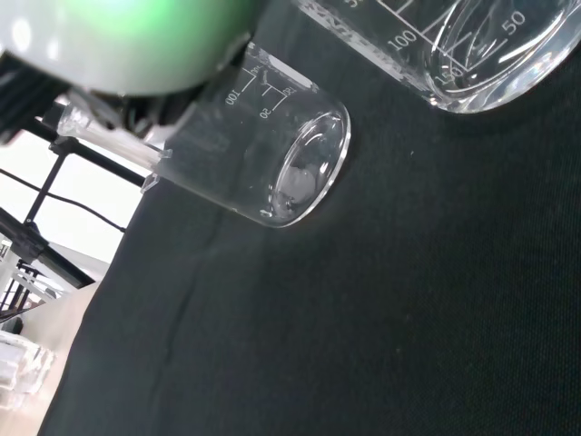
From where the picture was taken, the spot at (111,163) is about 0.909 m away.
Out of the spot at (411,136) and the spot at (418,387), closest to the camera is the spot at (418,387).
In this photo, of the spot at (146,198) and the spot at (240,418), the more distant one is the spot at (146,198).
The spot at (370,386) lies at roughly 0.148 m from the camera.
The camera's distance to the spot at (360,401) comes out to 0.149 m.
The segment joining the spot at (411,136) and the spot at (418,387) has a length of 0.084 m.
